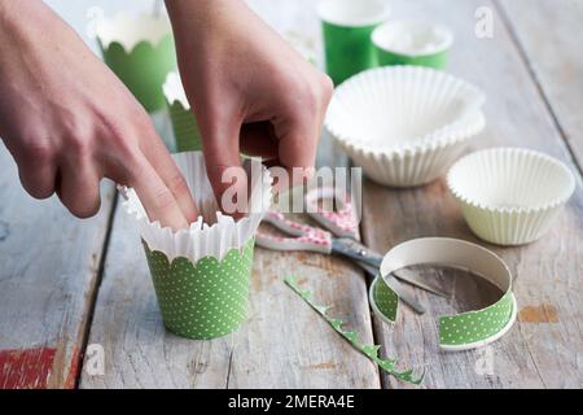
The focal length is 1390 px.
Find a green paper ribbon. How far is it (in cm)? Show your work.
Position in the image: (354, 337)
Edges: (285, 280), (417, 384)
Apparent size = √((417 - 285)² + (384 - 280)²) = 168 px
True size ≈ 8.1 cm
Distance from the camera = focal length · true size / apparent size = 1390 · 8.1 / 168 = 67.0 cm
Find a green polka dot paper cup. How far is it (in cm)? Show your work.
Position in the image: (204, 254)
Edges: (192, 337), (201, 153)
Apparent size = √((201 - 192)² + (337 - 153)²) = 184 px
True size ≈ 8.9 cm
Distance from the camera = focal length · true size / apparent size = 1390 · 8.9 / 184 = 67.2 cm
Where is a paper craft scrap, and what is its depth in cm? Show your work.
Position in the image: (455, 258)
Edges: (384, 258), (514, 318)
Apparent size = √((514 - 384)² + (318 - 258)²) = 143 px
True size ≈ 7.3 cm
Distance from the camera = focal length · true size / apparent size = 1390 · 7.3 / 143 = 71.0 cm
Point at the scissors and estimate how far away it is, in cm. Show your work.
Position in the image: (337, 241)
Edges: (270, 212), (447, 296)
Apparent size = √((447 - 270)² + (296 - 212)²) = 196 px
True size ≈ 10.6 cm
Distance from the camera = focal length · true size / apparent size = 1390 · 10.6 / 196 = 75.2 cm
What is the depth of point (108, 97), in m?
0.63
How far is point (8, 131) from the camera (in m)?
0.62
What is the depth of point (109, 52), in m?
0.86
